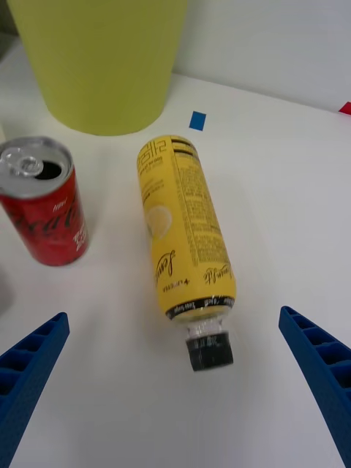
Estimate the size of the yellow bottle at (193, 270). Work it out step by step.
True span ≈ 20.0 cm
Opposite edges: (172, 136), (209, 369)
Span in the image = √((209 - 172)² + (369 - 136)²) = 236 px
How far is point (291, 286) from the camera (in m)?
0.28
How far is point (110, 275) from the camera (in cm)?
25.9
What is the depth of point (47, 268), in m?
0.25
